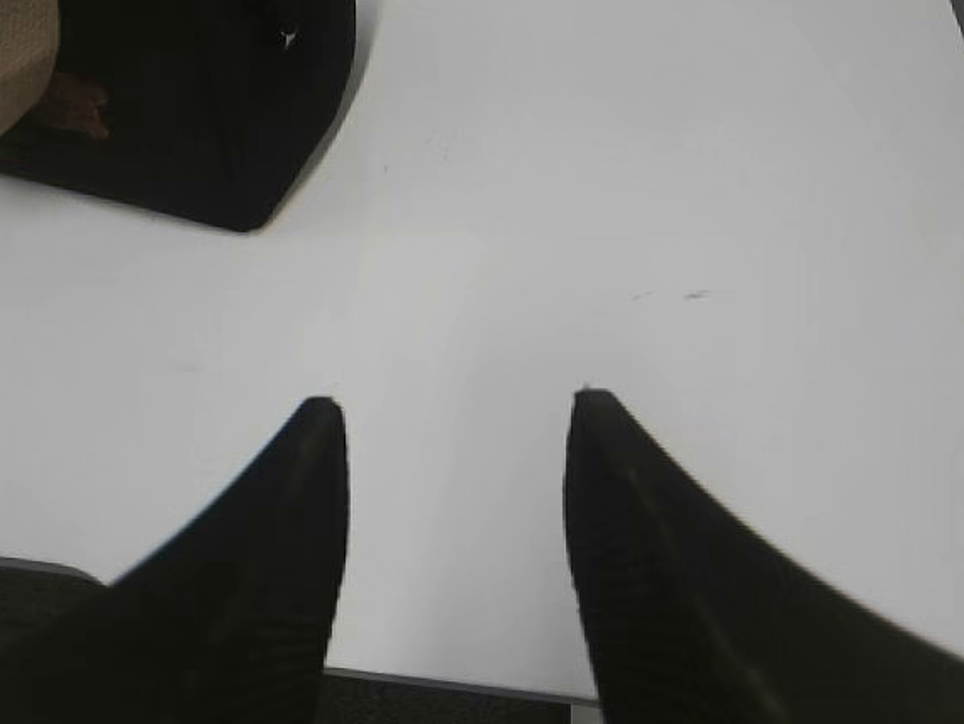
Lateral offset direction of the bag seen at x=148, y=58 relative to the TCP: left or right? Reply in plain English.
To center on the bag seen at x=148, y=58, the arm must translate left.
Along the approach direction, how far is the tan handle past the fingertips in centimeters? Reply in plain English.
To be level with the tan handle, the gripper must still advance 24.7 centimetres.
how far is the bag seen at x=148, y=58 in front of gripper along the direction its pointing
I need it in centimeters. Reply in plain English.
Along where the gripper points, the separation between its tips and the bag seen at x=148, y=58 is 25.3 centimetres.
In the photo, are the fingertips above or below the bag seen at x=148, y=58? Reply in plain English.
In the photo, the fingertips are below the bag seen at x=148, y=58.
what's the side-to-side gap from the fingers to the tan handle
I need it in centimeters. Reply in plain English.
The left/right displacement of the tan handle relative to the tool tip is 17.1 centimetres to the left.
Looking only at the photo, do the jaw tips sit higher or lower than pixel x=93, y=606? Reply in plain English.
The jaw tips are higher in the photo.
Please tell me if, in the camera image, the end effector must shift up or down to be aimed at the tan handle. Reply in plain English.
Per the wrist feed, pointing the jaws at the tan handle needs a move up.
